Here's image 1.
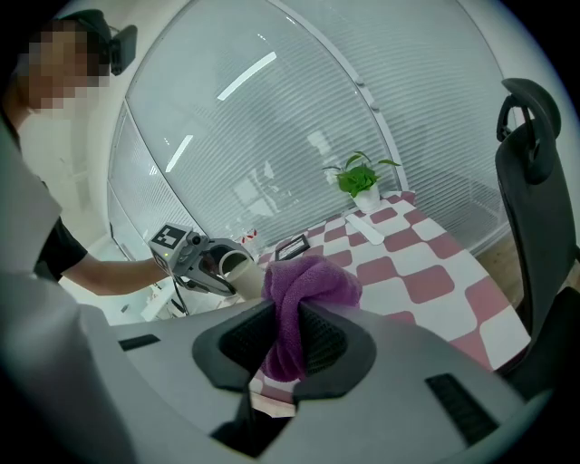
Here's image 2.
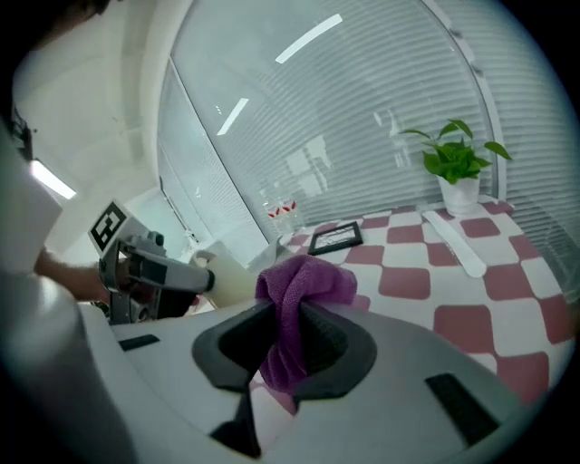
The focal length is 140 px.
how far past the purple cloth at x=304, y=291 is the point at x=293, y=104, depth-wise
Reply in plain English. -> The point at x=293, y=104 is farther by 28.6 cm.
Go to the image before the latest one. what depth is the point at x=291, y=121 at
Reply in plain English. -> Estimated at 46.6 cm.
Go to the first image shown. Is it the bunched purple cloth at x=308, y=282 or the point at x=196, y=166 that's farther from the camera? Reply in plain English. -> The point at x=196, y=166 is farther.
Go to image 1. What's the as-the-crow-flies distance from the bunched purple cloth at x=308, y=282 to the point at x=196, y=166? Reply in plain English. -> Around 83.7 cm.
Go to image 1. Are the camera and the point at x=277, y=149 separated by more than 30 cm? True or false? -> True
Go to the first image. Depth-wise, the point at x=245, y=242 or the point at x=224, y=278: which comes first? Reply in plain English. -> The point at x=224, y=278 is in front.
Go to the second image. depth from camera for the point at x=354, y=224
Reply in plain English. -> Maybe 39.9 cm.
